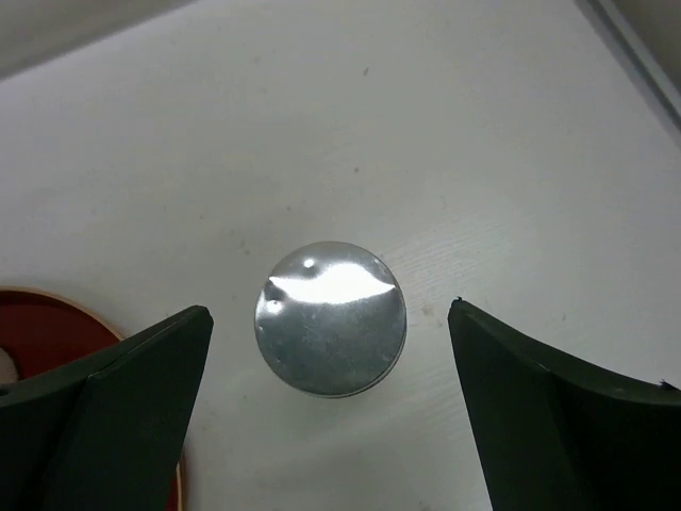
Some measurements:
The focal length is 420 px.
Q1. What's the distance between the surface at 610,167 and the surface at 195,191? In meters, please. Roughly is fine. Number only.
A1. 0.33

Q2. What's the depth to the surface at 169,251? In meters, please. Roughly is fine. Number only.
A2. 0.33

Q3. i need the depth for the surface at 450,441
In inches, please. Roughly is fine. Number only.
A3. 11

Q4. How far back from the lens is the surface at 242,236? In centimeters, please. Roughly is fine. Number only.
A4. 33

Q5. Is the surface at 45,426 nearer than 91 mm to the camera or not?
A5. Yes

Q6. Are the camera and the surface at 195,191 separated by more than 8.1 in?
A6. Yes

